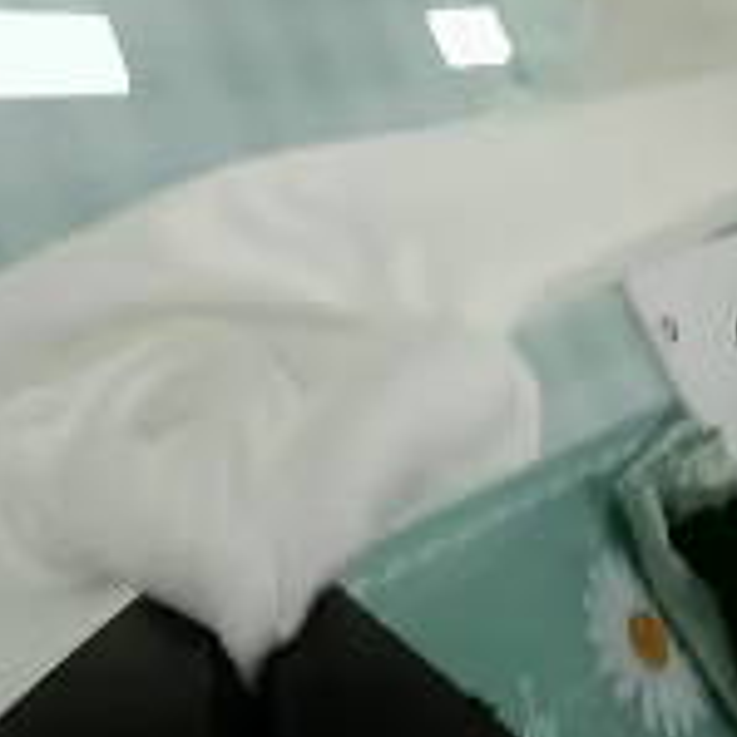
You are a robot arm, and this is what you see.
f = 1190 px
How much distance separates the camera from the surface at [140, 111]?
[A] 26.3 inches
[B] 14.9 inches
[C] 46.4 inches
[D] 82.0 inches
A

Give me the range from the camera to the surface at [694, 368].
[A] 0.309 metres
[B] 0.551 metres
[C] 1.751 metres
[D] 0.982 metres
D

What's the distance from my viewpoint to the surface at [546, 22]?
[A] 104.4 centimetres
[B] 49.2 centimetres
A

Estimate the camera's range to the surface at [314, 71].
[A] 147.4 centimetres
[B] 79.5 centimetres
B

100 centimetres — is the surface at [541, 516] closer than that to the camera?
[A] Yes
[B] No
A

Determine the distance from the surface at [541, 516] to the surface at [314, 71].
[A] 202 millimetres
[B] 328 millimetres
B

